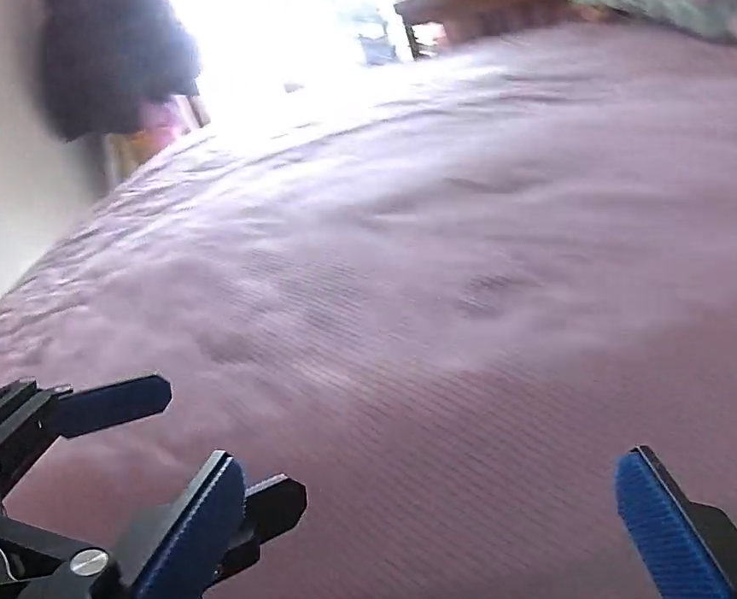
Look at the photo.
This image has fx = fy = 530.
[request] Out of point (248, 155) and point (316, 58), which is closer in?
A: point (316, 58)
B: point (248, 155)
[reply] B: point (248, 155)
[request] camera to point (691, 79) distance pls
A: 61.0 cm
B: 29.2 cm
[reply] A: 61.0 cm
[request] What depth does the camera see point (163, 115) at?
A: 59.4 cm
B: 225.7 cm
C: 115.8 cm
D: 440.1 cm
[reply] B: 225.7 cm
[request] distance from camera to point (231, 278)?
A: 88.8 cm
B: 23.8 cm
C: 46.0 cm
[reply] C: 46.0 cm
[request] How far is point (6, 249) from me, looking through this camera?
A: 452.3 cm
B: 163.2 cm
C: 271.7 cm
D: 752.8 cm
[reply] B: 163.2 cm
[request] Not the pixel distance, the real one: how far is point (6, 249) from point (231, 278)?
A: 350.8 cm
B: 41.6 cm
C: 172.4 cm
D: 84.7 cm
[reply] C: 172.4 cm
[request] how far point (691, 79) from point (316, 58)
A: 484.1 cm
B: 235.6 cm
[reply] B: 235.6 cm
